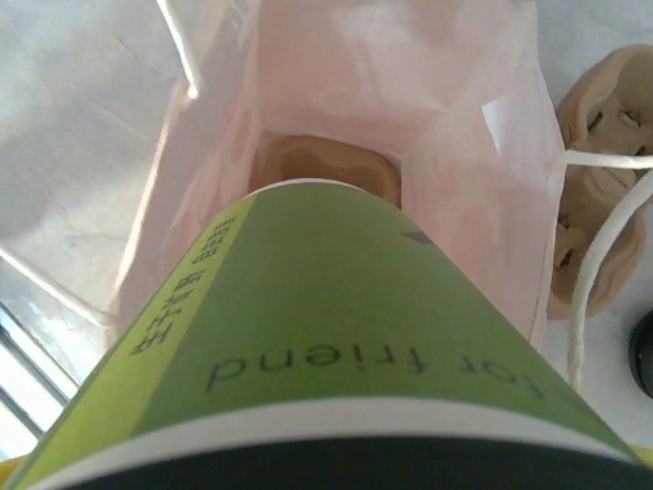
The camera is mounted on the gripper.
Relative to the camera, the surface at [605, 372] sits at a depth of 43.7 cm.
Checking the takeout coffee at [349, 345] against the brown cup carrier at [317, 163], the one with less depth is the takeout coffee.
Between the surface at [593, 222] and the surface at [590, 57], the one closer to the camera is the surface at [593, 222].
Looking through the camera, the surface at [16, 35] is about 42.8 cm away.
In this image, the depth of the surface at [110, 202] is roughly 41.8 cm.
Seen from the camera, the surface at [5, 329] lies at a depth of 39.7 cm.
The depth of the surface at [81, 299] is 40.2 cm.
